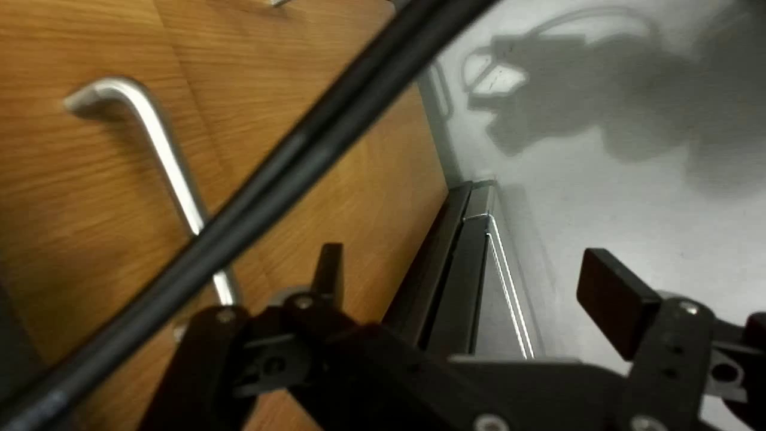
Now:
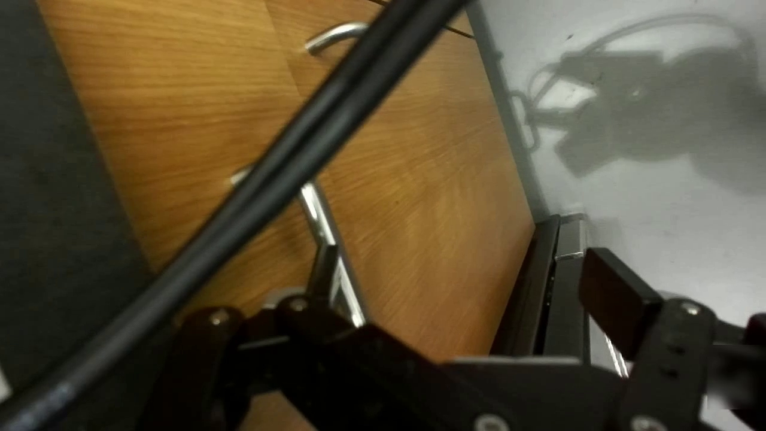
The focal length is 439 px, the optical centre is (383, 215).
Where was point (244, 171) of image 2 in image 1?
[80, 93]
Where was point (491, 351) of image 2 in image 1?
[393, 300]
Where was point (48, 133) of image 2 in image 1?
out of view
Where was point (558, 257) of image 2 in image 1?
[465, 218]
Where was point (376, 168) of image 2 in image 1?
[266, 114]
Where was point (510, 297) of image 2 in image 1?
[417, 254]
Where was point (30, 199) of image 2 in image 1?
out of view
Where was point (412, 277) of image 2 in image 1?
[304, 227]
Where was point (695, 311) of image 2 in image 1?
on the gripper
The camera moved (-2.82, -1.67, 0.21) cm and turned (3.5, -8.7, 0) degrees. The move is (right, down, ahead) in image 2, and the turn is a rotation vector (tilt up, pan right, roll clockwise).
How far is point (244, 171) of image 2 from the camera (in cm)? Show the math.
In image 1: (80, 93)
Lens distortion: small
Corrected for the turn = (80, 93) rotated by (-3.5, 8.7, 0) degrees = (173, 130)
Shift in x = 173 - 244 = -71 px
Pixels from centre = 173 - 383 = -210 px
Depth = (focal length · move right - pixels from centre · move ahead) / shift = (439 · (-2.82) - (-210) · 0.21) / (-71) = (-1237.98 - (-44.1)) / (-71) = -1193.88 / (-71) = 16.8 cm
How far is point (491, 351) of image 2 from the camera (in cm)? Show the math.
In image 1: (393, 300)
Lens distortion: small
Corrected for the turn = (393, 300) rotated by (-3.5, 8.7, 0) degrees = (461, 330)
Shift in x = 461 - 491 = -30 px
Pixels from centre = 461 - 383 = 78 px
Depth = (focal length · move right - pixels from centre · move ahead) / shift = (439 · (-2.82) - 78 · 0.21) / (-30) = (-1237.98 - 16.38) / (-30) = -1254.36 / (-30) = 41.8 cm
